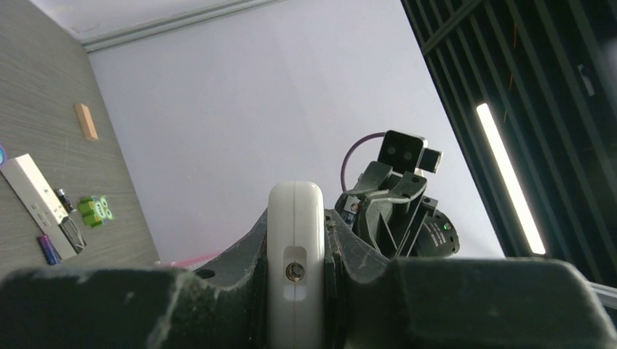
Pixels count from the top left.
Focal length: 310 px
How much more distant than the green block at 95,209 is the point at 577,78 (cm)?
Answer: 114.7
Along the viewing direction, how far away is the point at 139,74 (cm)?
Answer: 86.2
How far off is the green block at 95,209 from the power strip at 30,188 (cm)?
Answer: 14.3
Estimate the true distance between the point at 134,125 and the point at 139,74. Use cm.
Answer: 14.5
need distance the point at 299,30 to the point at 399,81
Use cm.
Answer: 34.1
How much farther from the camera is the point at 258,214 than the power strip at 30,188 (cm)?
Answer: 46.4
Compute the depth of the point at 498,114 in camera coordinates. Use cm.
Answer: 229.2
